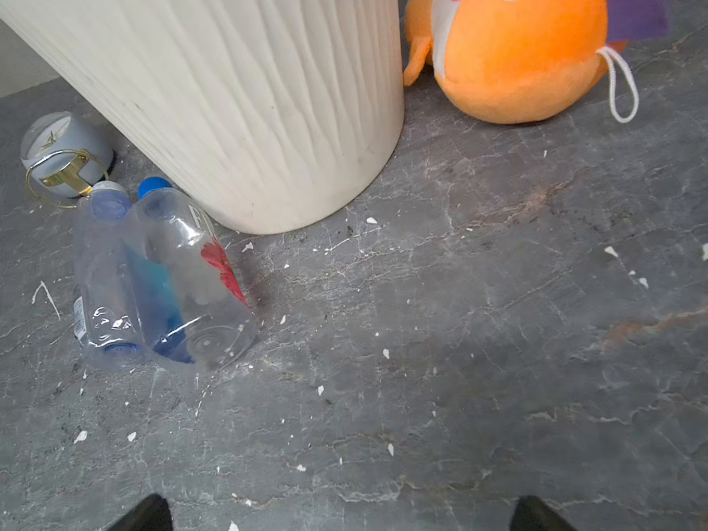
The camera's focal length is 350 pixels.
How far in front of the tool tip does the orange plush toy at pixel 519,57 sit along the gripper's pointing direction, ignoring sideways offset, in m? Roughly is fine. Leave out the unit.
0.18
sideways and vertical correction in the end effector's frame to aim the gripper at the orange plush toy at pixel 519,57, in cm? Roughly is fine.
right 11, up 12
